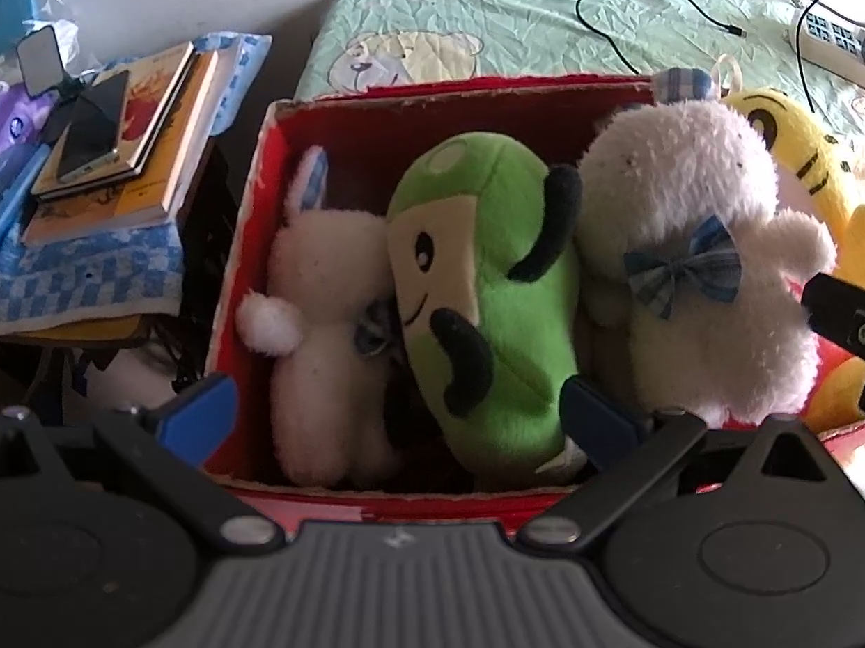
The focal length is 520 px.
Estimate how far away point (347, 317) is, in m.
0.203
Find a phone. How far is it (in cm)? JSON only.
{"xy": [90, 143], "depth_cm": 43.2}
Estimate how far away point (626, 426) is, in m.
0.097
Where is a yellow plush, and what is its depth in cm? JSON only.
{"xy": [806, 153], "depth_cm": 15.9}
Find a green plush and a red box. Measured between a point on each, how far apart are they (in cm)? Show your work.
Green plush: pixel (485, 269), depth ≈ 16.2 cm
Red box: pixel (372, 137), depth ≈ 26.2 cm
Difference in the image plane ≈ 7.7 cm
Depth difference = 26.2 − 16.2 = 10.0 cm
Total distance = √(difference in the image plane² + depth difference²) = √(7.7² + 10.0²) = 12.6 cm
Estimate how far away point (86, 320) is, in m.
0.364
